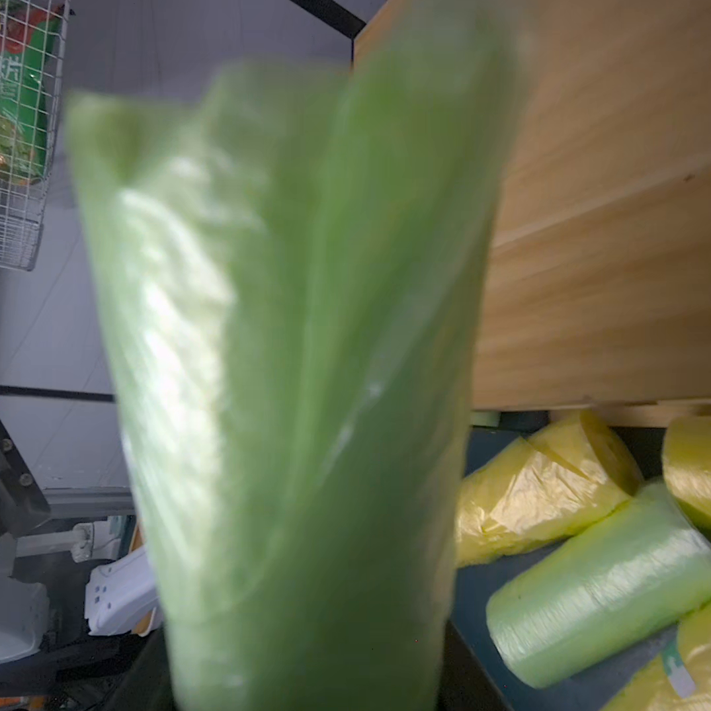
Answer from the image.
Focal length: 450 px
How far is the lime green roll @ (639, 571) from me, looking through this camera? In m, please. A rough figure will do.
Around 0.22 m.
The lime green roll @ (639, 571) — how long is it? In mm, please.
125 mm, roughly.
